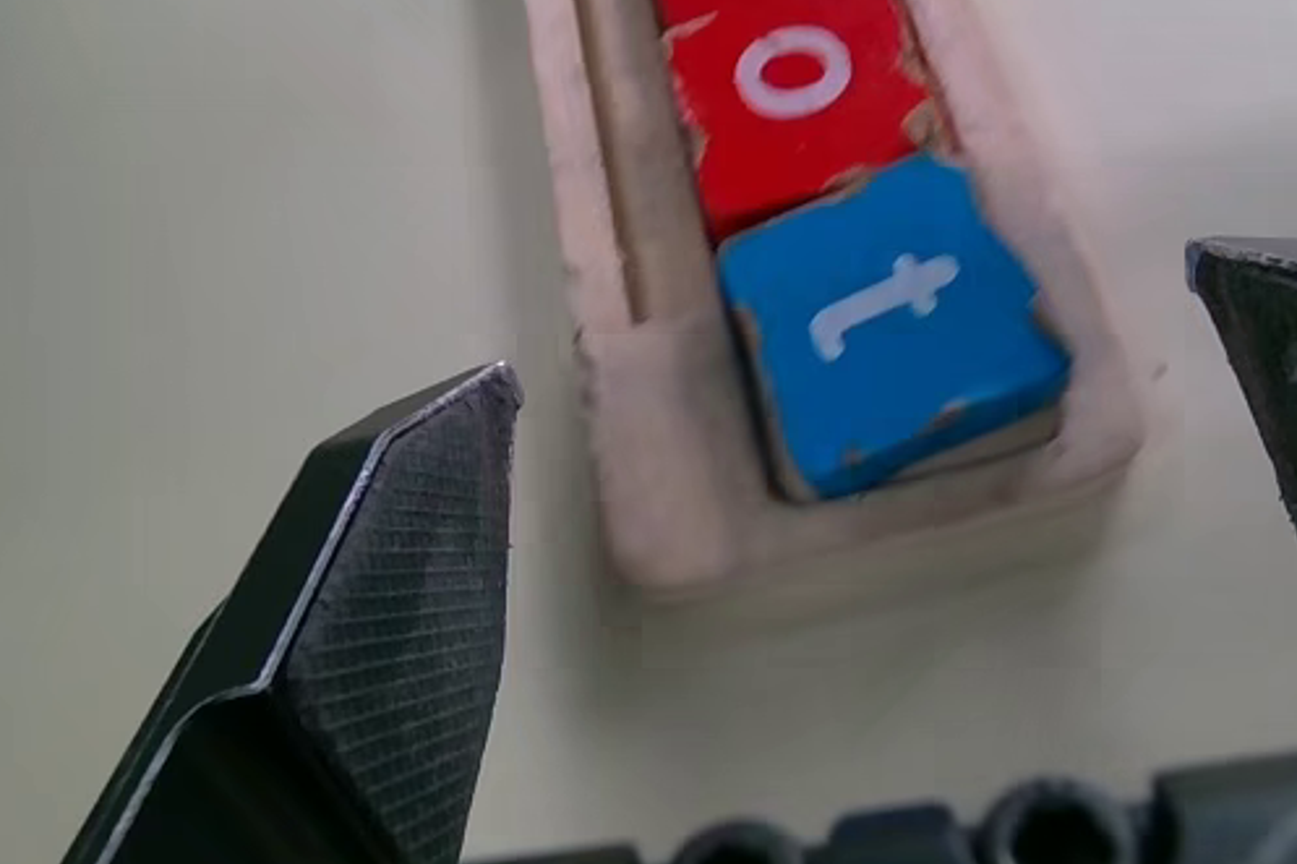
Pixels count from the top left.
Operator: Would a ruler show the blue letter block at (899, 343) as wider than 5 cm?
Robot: No
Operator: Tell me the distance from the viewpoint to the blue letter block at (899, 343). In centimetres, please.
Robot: 11.2 cm
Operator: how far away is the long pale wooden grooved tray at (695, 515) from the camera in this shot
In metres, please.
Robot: 0.106 m
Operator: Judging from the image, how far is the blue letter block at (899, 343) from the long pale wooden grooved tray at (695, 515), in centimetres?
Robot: 2.8 cm
